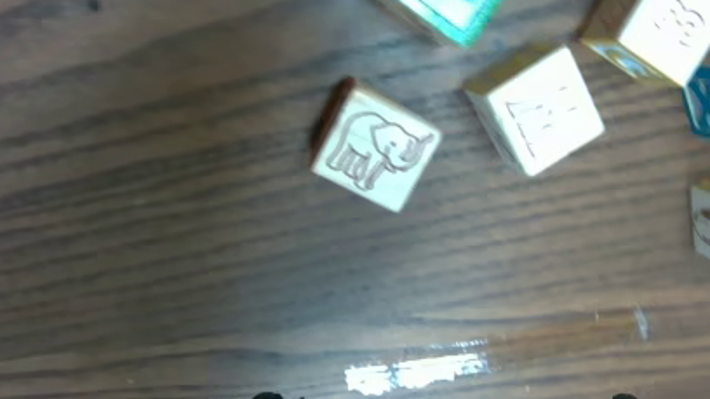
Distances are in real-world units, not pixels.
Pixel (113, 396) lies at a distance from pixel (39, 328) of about 1.4 inches.
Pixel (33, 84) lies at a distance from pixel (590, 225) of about 7.9 inches.
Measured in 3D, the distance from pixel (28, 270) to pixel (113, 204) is 1.5 inches.
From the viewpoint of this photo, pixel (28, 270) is 8.2 inches away.
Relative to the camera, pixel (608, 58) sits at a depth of 7.7 inches.
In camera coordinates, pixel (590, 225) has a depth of 8.6 inches.
